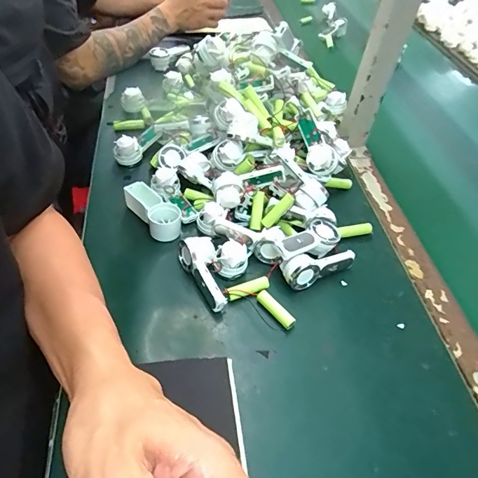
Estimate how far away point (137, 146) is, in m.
0.593
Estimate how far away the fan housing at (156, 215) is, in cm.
51.5
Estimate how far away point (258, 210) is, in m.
0.497
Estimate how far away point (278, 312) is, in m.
0.431
